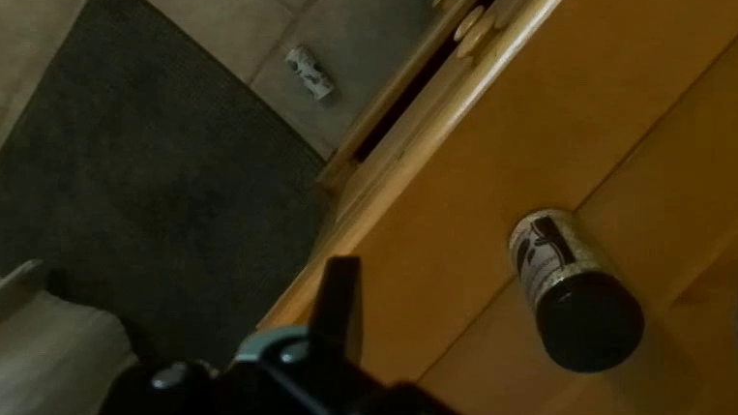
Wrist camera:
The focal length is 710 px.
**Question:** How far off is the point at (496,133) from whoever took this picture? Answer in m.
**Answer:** About 0.37 m

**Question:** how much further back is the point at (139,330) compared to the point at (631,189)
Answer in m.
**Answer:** About 1.05 m

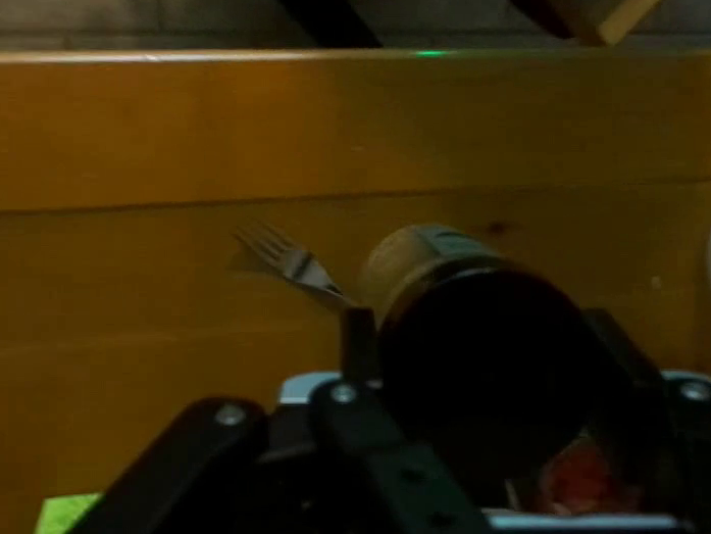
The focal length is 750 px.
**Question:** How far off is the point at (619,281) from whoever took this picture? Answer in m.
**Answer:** About 0.50 m

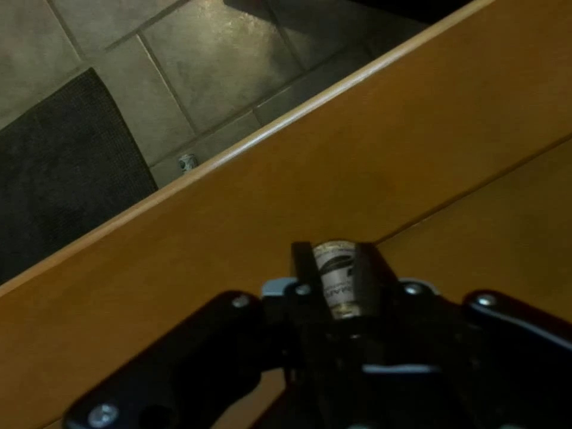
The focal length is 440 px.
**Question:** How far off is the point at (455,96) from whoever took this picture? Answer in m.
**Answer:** About 0.24 m

